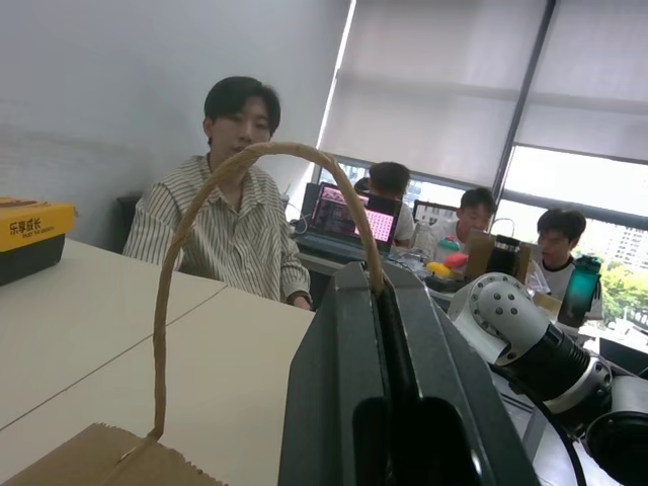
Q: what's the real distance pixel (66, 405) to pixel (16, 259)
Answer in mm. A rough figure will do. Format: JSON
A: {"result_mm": 306}
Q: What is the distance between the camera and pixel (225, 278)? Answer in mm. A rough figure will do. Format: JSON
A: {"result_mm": 1030}
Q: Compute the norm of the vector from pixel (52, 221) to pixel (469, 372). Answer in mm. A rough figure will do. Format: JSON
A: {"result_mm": 703}
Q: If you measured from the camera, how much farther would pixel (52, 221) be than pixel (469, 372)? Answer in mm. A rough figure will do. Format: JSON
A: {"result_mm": 547}
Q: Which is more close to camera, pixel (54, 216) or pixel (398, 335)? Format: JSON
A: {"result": "pixel (398, 335)"}
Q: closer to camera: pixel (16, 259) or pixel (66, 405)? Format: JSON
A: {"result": "pixel (66, 405)"}
